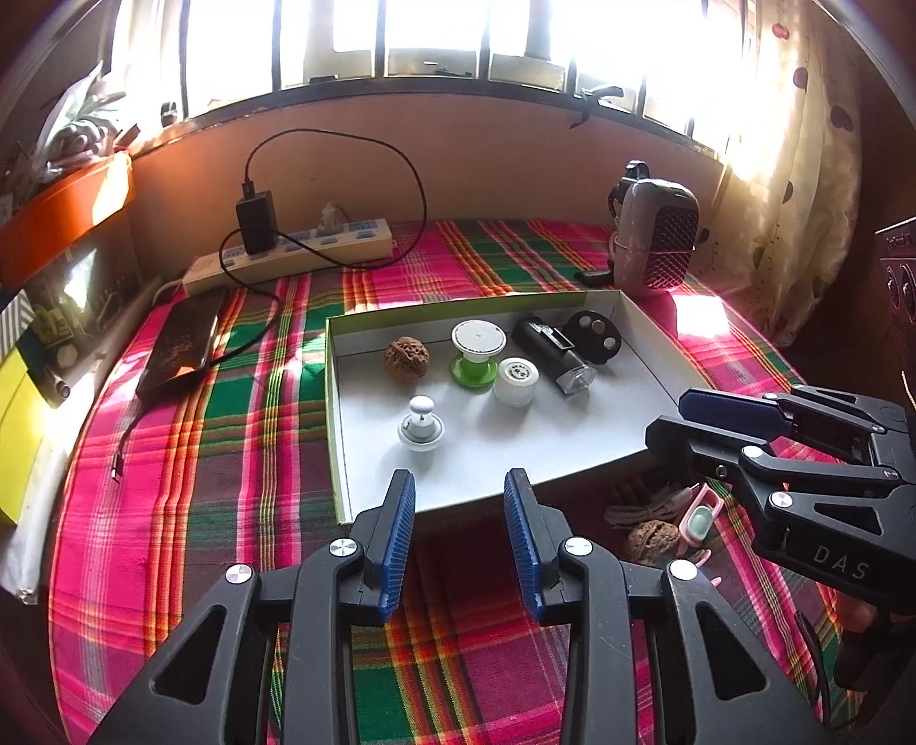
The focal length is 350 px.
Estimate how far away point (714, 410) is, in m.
0.132
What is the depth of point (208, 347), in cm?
23.4
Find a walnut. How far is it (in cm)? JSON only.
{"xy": [405, 355], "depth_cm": 21.6}
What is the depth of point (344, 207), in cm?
42.4
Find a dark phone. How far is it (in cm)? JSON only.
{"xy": [182, 350], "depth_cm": 23.1}
